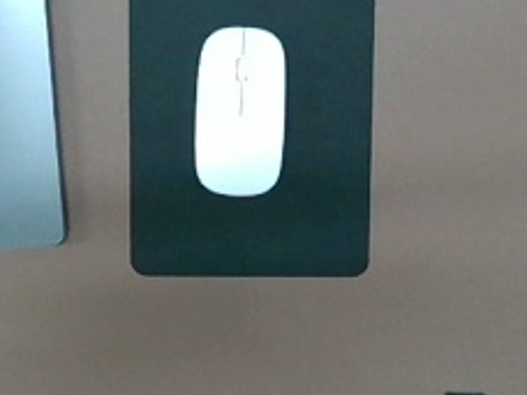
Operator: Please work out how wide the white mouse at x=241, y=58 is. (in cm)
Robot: 5.7
